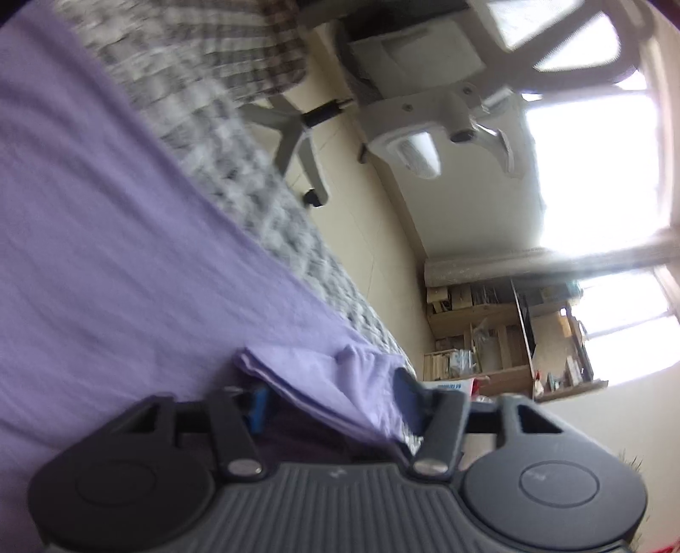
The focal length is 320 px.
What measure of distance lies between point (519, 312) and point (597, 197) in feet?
3.694

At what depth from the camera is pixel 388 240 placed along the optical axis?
1.861 m

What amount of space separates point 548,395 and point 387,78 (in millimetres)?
1986

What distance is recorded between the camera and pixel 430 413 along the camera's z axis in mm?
94

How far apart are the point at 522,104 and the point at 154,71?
2.128 m

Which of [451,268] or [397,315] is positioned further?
[451,268]

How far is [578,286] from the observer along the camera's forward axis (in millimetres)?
2051

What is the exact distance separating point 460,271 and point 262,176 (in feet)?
7.169

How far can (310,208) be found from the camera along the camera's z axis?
111.2 cm

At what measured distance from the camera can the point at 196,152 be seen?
14.6cm

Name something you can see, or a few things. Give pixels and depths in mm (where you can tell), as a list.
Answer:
- purple garment (106, 255): 93 mm
- grey checkered bed cover (191, 94): 142 mm
- white office chair (425, 106): 487 mm
- purple cloth (323, 374)

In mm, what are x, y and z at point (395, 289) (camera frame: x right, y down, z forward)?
(333, -63, 1801)

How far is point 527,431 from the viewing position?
75 mm

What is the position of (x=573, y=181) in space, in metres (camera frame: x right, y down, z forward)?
(1.682, -0.848, 1.686)

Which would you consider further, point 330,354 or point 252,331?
point 330,354

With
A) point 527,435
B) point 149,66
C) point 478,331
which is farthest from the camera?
point 478,331

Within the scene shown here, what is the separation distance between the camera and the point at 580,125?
1406 mm

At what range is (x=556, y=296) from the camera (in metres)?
2.149
